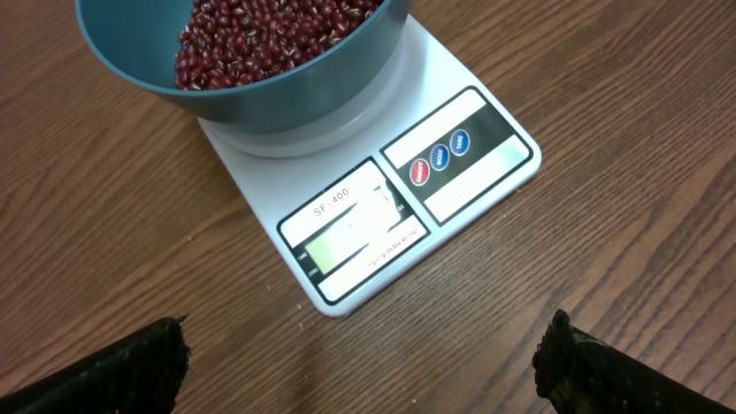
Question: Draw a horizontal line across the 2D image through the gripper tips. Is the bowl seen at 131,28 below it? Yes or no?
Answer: No.

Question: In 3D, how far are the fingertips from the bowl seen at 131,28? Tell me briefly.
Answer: My estimate: 0.210 m.

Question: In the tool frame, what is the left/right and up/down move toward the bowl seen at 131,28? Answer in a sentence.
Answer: Go 0.128 m left and 0.072 m up.

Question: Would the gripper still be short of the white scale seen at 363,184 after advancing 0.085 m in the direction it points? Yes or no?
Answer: Yes

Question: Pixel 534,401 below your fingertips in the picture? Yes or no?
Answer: Yes.

